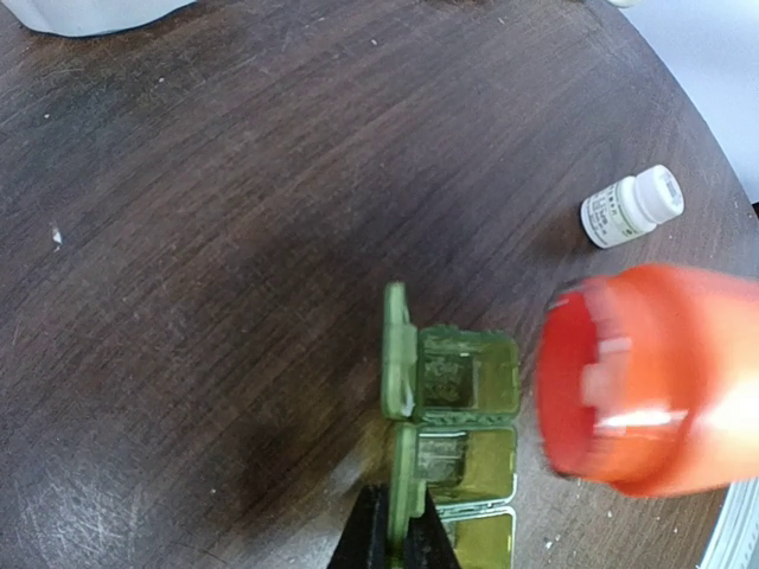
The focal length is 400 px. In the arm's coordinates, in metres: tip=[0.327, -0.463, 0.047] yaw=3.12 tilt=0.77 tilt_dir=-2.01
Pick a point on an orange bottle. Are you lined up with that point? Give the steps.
Orange bottle: at (649, 352)
Spot straight below the gripper: (356, 480)
Gap right in the image ≈ 0.025 m
Gap up in the image ≈ 0.034 m
Image right, in the arm's axes = (cos(yaw), sin(yaw)) = (cos(3.12), sin(3.12)) = (-1.000, 0.022)
Image up, in the arm's axes = (-sin(yaw), cos(yaw)) = (-0.022, -1.000)
Move = gap right × image right + gap up × image up = 0.025 × (-1.000, 0.022) + 0.034 × (-0.022, -1.000) = (-0.026, -0.033) m
Target = tip + move = (0.327, -0.463) + (-0.026, -0.033) = (0.301, -0.496) m
Distance to move = √((-0.026)² + (-0.033)²) = 0.042 m
Lined up (within 0.02 m)? 0.042 ≥ 0.02, so no
